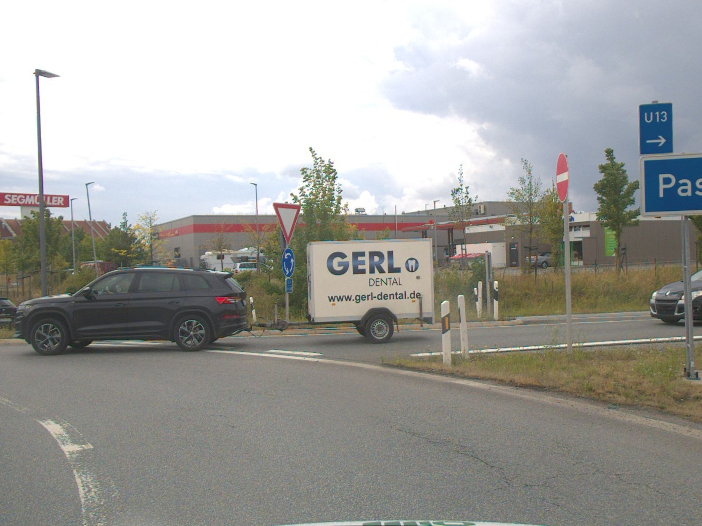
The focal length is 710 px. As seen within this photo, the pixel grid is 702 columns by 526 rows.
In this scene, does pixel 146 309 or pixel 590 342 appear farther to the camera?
pixel 146 309

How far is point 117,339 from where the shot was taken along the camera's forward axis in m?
14.4

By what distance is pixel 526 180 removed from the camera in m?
35.7

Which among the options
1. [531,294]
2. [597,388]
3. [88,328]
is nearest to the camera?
[597,388]

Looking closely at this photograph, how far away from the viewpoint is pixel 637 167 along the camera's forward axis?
9.37 metres

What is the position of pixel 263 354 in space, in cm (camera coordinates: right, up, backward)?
(-162, -163, -1327)

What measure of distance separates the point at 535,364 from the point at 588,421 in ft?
11.7

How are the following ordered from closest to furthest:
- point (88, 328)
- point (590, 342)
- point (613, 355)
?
point (613, 355)
point (590, 342)
point (88, 328)

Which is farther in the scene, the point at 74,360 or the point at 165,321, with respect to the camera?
the point at 165,321

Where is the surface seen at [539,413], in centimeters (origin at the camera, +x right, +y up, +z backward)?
(192, -146, -714)

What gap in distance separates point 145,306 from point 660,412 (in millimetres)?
10275

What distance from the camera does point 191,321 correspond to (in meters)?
14.4

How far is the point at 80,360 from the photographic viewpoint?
13.4 metres

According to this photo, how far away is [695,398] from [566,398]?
55.8 inches

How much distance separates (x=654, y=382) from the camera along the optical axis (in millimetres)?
8591

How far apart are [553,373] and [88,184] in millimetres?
49032

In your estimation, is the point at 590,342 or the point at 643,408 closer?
the point at 643,408

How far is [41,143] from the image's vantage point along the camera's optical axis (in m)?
20.1

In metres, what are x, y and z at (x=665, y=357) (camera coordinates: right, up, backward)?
(4.79, -1.38, -10.59)

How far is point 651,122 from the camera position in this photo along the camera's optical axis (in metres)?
9.01

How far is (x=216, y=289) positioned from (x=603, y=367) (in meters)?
7.90

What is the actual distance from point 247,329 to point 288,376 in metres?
4.53

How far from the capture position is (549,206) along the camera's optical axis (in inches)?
1405
